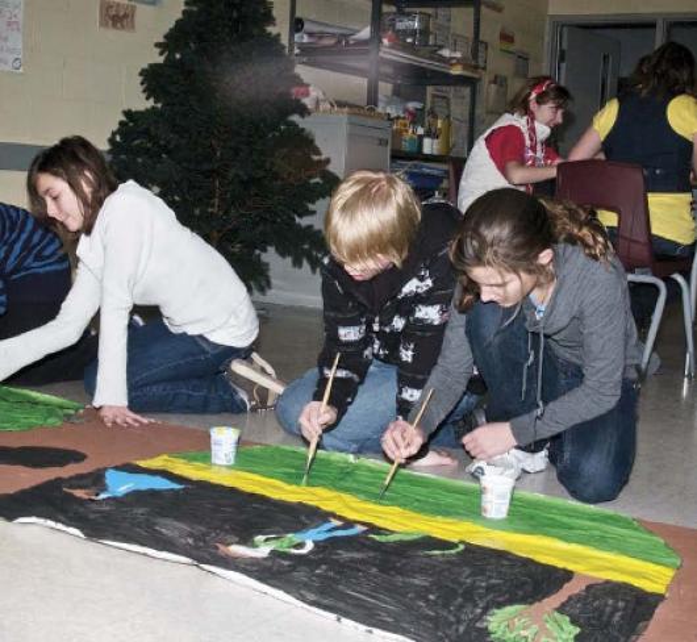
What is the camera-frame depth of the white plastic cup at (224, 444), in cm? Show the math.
Edges: (224, 426), (224, 466)
True span parallel to the image plane ≈ 9.0 cm
Span in pixels = 466 - 426 = 40 px
Focal length ≈ 1060 px
Distance = focal length × true span / span in pixels = 1060 × 9.0 / 40 = 238.5 cm
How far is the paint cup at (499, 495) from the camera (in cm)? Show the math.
Edges: (497, 472), (497, 520)
True span parallel to the image plane ≈ 9.5 cm
Span in pixels = 520 - 472 = 48 px
Distance = focal length × true span / span in pixels = 1060 × 9.5 / 48 = 209.8 cm
